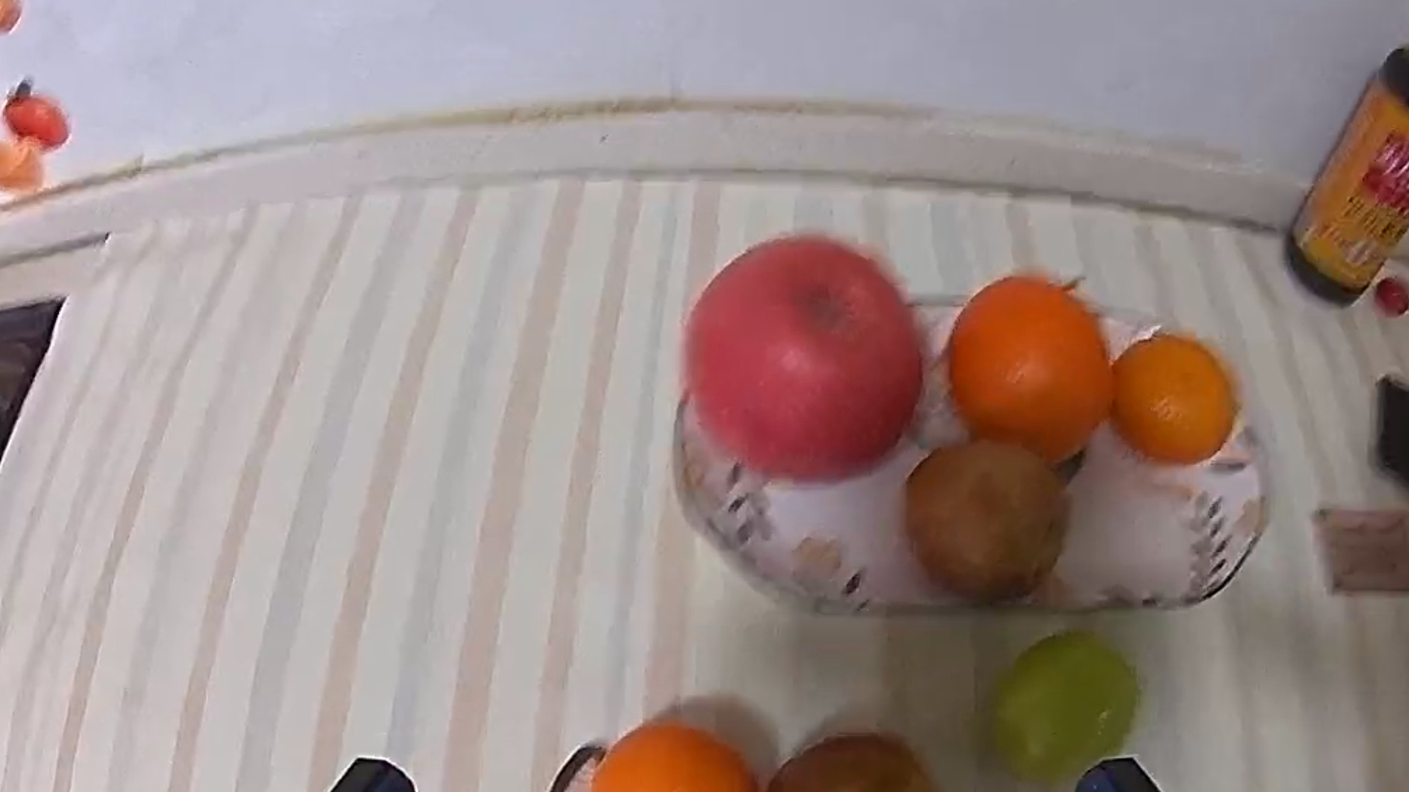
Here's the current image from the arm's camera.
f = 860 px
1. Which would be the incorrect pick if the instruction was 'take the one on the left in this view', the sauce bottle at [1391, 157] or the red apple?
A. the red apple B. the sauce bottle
B
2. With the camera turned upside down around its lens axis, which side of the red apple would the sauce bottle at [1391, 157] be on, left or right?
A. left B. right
A
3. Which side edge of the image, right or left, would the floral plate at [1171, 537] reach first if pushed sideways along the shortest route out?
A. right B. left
A
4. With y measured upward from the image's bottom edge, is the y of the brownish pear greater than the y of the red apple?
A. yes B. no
B
